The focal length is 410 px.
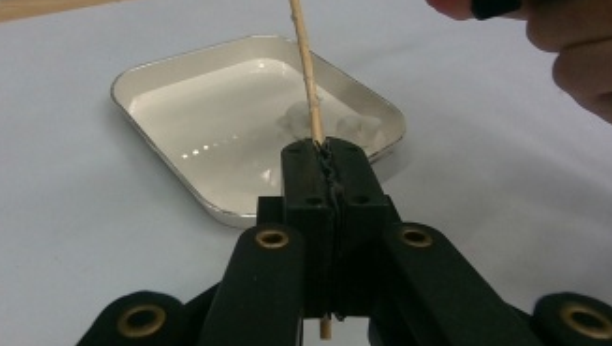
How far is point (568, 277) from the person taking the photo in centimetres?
22.2

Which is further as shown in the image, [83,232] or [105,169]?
[105,169]

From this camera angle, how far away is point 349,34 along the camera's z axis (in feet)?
1.273

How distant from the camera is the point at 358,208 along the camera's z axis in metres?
0.078

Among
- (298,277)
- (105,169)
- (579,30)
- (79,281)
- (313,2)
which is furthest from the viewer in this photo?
(313,2)

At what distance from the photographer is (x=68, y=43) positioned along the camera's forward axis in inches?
12.06

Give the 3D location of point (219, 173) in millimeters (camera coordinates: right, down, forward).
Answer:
(-50, 0, 232)

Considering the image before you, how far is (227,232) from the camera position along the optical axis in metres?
0.206

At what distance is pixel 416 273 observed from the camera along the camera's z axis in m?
0.065

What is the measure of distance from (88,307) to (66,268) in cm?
2.4

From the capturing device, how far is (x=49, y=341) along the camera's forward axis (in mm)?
156

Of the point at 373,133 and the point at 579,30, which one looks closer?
the point at 579,30

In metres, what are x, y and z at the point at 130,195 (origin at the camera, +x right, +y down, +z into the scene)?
(-0.095, 0.012, 0.213)

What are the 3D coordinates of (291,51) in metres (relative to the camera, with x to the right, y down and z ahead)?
(-0.012, -0.097, 0.322)

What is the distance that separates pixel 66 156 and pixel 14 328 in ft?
0.332

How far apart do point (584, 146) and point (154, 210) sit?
307mm

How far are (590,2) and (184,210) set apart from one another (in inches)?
7.53

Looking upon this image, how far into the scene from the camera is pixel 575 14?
0.143 metres

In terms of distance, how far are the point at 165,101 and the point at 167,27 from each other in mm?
116

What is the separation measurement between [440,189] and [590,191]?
0.347 ft

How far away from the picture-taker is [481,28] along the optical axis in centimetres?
44.4

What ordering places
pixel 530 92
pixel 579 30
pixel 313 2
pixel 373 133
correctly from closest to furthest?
pixel 579 30 → pixel 373 133 → pixel 530 92 → pixel 313 2

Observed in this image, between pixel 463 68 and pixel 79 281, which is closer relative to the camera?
pixel 79 281
